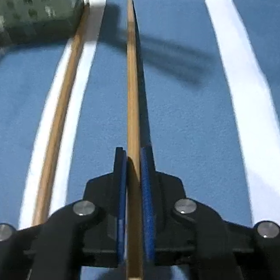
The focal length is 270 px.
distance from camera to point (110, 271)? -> 12.7 centimetres
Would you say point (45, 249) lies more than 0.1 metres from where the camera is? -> no
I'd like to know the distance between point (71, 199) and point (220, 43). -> 16.3 centimetres
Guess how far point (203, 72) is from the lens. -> 18.7 centimetres
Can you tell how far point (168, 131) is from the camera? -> 16.6 centimetres
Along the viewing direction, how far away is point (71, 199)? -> 15.0 centimetres
